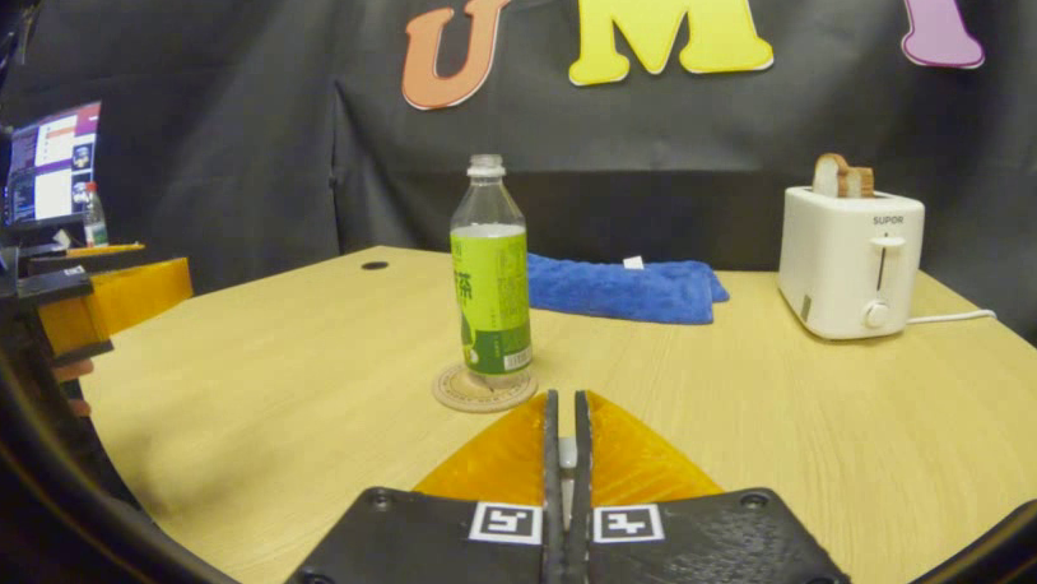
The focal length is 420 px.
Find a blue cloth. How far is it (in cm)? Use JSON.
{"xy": [668, 293], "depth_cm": 54.3}
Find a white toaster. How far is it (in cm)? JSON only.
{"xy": [850, 249], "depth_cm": 34.9}
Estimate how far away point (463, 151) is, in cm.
90.5
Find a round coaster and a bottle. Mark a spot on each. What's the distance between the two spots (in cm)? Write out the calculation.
Round coaster: at (464, 395), depth ≈ 31.6 cm
Bottle: at (487, 223), depth ≈ 29.6 cm
Gap in the image plane ≈ 15.9 cm
Depth gap = 31.6 - 29.6 = 2.0 cm
Distance = sqrt(gap in the image plane^2 + depth gap^2) = sqrt(15.9^2 + 2.0^2) = 16.0 cm
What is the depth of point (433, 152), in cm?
95.4
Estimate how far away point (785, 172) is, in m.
0.586
